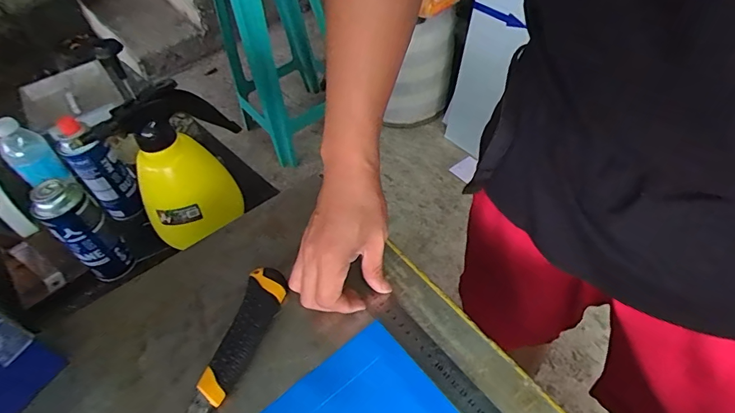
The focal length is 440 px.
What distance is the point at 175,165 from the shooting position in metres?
0.615

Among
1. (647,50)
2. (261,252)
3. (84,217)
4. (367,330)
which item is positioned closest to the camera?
(647,50)

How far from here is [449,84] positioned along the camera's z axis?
1.746 m

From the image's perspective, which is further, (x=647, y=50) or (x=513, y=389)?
(x=513, y=389)

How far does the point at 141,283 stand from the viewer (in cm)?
48.4

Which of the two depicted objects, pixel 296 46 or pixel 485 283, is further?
pixel 296 46

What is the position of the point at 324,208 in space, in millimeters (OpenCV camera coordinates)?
(-40, 2, 412)

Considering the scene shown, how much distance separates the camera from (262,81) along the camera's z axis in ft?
5.021

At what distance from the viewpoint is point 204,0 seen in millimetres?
2315

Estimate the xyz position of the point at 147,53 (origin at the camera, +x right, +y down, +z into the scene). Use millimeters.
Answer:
(-1185, -826, 2392)

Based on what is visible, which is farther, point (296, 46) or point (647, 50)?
point (296, 46)

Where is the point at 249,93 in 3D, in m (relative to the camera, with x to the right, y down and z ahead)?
(-0.491, -0.470, 1.848)

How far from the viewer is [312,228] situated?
0.414 m

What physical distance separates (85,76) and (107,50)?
0.513m

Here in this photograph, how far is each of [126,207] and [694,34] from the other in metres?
0.815

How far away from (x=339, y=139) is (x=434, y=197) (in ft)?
3.805

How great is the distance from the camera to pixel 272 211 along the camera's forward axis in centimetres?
53.7

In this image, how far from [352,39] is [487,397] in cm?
32.7

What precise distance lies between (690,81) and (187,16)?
279.0cm

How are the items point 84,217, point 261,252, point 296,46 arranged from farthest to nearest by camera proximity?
point 296,46 > point 84,217 > point 261,252

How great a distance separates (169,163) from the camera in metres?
0.608

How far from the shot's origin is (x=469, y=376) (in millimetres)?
393
